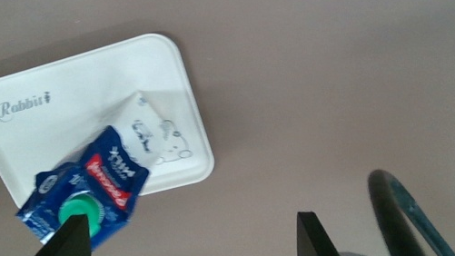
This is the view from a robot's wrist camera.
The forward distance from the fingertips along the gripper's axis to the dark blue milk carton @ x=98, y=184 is 14 centimeters.
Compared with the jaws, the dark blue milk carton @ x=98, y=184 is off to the left.
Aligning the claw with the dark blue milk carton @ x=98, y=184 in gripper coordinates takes 9 centimeters to the left and 4 centimeters down.
